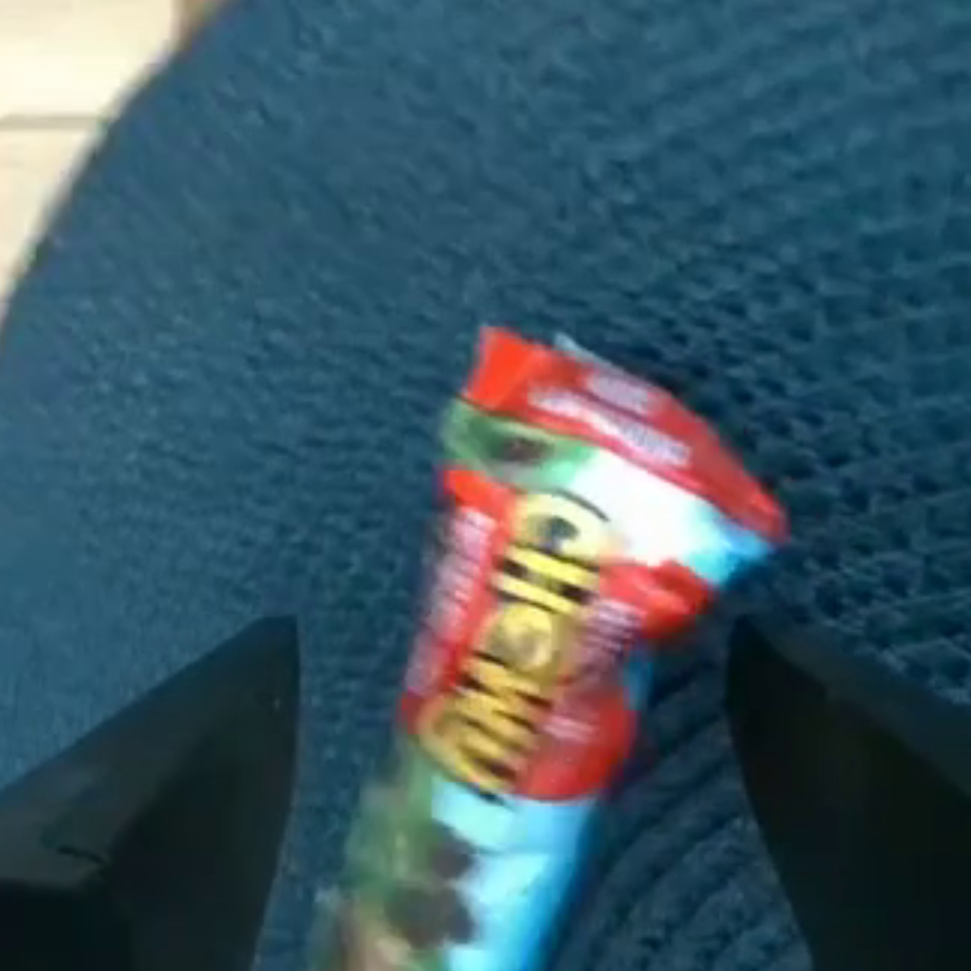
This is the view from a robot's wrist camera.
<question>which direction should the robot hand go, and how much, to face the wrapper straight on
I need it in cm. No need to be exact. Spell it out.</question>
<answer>one centimetre right; two centimetres up</answer>
